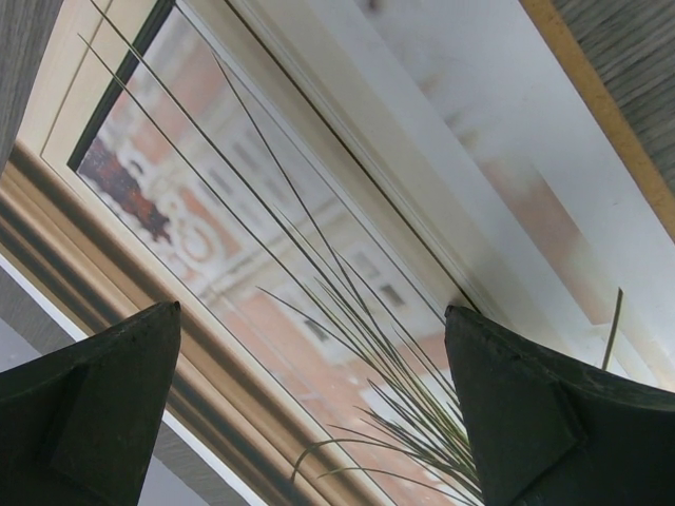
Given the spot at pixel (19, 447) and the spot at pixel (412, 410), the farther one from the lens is the spot at pixel (412, 410).
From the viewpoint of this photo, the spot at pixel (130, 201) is 19.0cm away.
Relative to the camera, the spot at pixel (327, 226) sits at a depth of 15.6cm.
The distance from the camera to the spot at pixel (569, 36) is 10.0cm.
